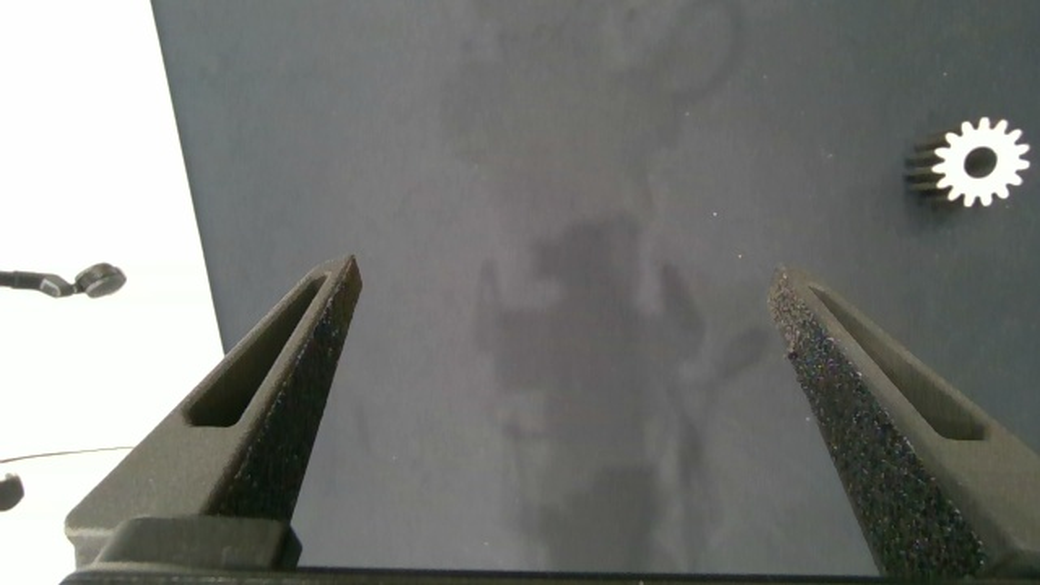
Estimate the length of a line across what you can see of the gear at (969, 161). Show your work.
Real size ≈ 4.1 cm
Opposite edges: (969, 122), (969, 205)
Apparent size = 205 − 122 = 83 px
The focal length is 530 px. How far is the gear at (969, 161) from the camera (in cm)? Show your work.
Depth = focal length × real size ÷ apparent size = 530 × 4.1 ÷ 83 = 26.2 cm
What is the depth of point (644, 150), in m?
0.303
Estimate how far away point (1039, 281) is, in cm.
28.4
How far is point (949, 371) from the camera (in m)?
0.296
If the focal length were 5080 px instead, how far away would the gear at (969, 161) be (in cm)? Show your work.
Depth = focal length × real size ÷ apparent size = 5080 × 4.1 ÷ 83 = 250.9 cm
